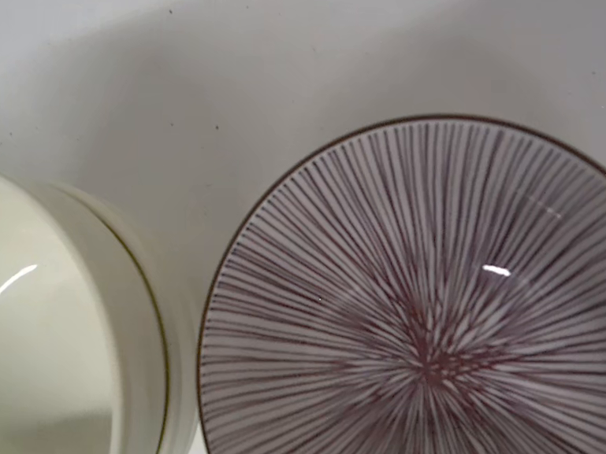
**Which is closer to where the photo was taken from, the point at (358, 278) or the point at (235, 402)?**
the point at (235, 402)

**Find the distance between the point at (352, 393) and the camera. Report lengths in cm.**
16.6 cm

**If you measured straight from the point at (358, 278) to the point at (280, 319) with a ruler, what would you get (cm)?**
2.7 cm

**I need the actual distance from the point at (352, 393) to the point at (235, 402), not the on-screen one. Report lengths in cm.**
4.4 cm

**Tell me the distance between the point at (264, 415) and the point at (508, 436). Report lengths in cm.**
7.1 cm

